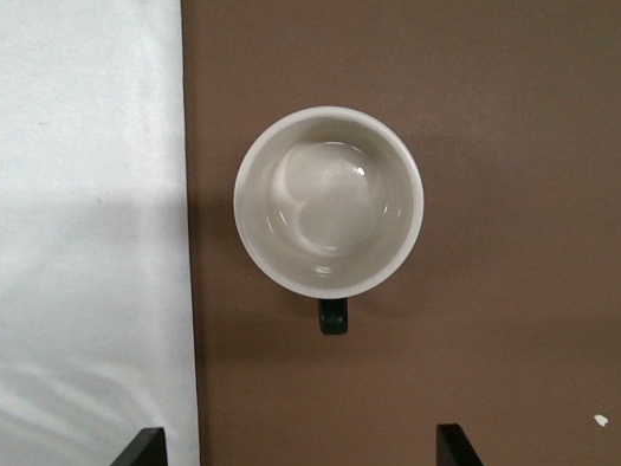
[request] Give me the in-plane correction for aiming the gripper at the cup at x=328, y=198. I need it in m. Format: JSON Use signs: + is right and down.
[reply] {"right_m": 0.009, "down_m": -0.088}
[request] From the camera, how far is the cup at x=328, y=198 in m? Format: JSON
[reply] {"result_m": 0.309}
